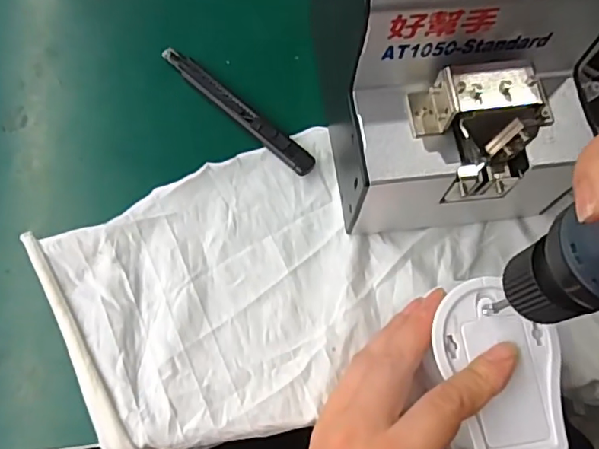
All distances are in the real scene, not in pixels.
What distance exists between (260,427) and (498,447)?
12.5 centimetres

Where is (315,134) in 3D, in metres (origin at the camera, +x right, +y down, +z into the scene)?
(0.011, -0.062, 0.374)

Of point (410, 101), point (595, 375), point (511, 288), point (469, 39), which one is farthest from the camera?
point (595, 375)

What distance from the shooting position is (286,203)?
35.8 centimetres

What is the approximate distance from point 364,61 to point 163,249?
168 millimetres

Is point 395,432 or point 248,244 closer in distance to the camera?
point 395,432

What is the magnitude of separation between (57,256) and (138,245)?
0.161 ft

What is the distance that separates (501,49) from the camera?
278 millimetres

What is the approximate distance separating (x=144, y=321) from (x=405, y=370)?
15.5 centimetres

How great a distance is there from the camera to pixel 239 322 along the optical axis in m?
0.328

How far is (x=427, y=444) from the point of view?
9.69 inches

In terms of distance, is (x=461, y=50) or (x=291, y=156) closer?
(x=461, y=50)

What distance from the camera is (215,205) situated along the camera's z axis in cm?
35.3

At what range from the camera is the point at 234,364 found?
0.319 m

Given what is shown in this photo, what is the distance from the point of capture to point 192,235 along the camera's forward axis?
1.133 feet

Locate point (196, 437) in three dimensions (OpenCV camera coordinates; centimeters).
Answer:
(-5.8, 12.0, 30.7)

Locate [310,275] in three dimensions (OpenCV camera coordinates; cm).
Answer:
(0.7, 3.2, 34.1)

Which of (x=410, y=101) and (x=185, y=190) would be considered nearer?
(x=410, y=101)

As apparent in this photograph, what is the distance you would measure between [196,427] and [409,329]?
0.430 ft

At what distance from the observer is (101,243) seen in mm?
336

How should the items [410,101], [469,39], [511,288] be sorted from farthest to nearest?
[410,101]
[469,39]
[511,288]

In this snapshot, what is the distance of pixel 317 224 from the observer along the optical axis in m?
0.354

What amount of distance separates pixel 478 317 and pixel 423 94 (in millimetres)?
120
